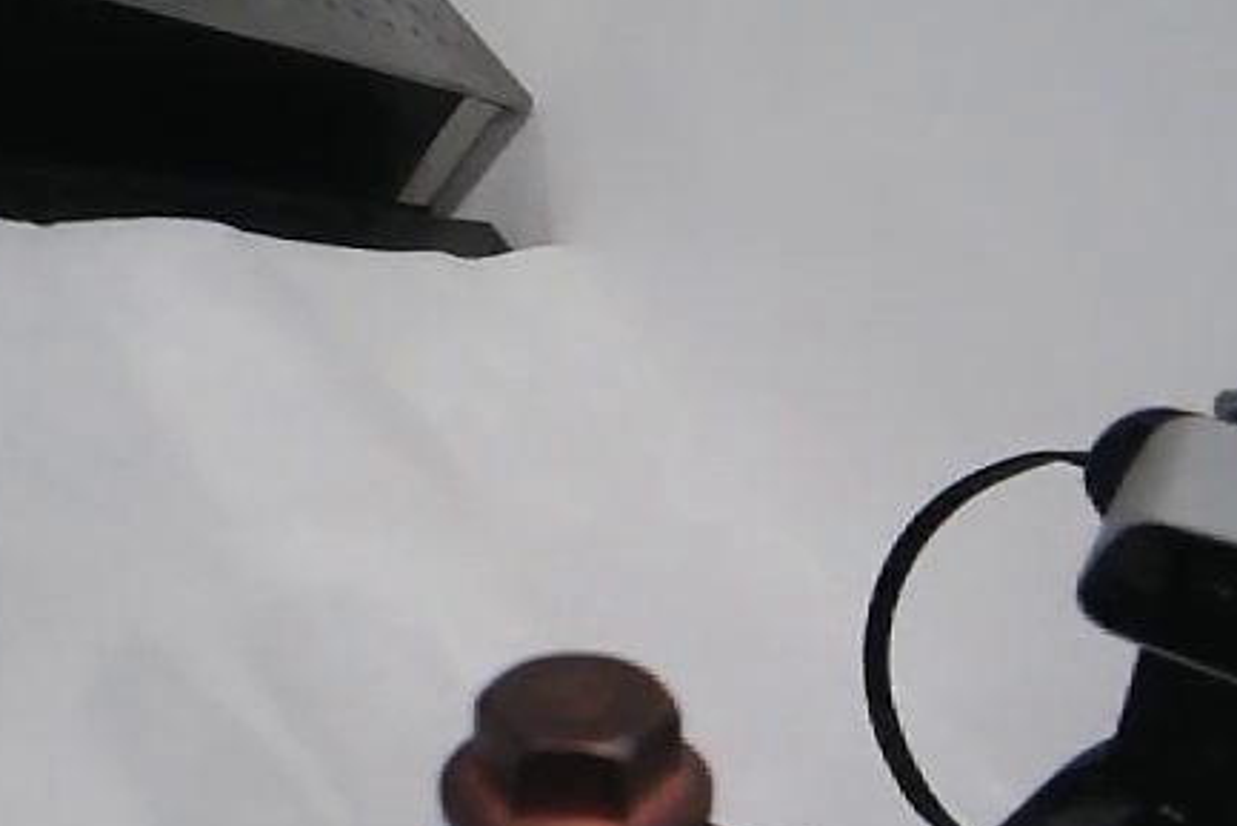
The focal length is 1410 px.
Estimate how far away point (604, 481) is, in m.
0.667
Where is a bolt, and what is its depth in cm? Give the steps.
Pixel: (581, 773)
Edges: (449, 761), (701, 761)
Size in pixels = 701 − 449 = 252 px
Real size ≈ 1.8 cm
Distance from the camera = focal length × real size ÷ size in pixels = 1410 × 1.8 ÷ 252 = 10.1 cm
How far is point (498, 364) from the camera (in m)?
0.677
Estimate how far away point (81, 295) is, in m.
0.485
